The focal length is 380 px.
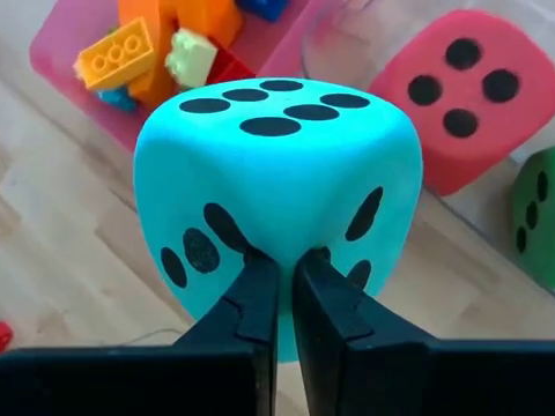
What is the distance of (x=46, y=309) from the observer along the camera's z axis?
1.179 ft

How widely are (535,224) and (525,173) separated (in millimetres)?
37

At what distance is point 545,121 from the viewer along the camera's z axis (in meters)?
0.194

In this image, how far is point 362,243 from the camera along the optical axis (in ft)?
0.435

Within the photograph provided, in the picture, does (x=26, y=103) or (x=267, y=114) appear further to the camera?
(x=26, y=103)

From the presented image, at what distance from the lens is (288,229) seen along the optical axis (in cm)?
10.1

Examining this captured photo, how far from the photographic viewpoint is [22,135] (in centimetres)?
37.8

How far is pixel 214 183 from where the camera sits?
10.7 cm

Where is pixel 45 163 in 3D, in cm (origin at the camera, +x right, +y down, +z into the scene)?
(-23.7, -4.6, 36.9)

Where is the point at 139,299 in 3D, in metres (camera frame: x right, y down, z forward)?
(-0.126, 0.084, 0.336)

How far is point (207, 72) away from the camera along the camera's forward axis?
280mm

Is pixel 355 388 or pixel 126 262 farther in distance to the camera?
pixel 126 262

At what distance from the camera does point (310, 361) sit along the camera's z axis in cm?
8.6

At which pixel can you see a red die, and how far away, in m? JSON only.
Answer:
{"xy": [464, 98], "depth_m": 0.203}

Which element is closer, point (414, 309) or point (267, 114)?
point (267, 114)

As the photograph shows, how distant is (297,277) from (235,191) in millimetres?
29

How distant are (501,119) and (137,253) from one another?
0.966 feet
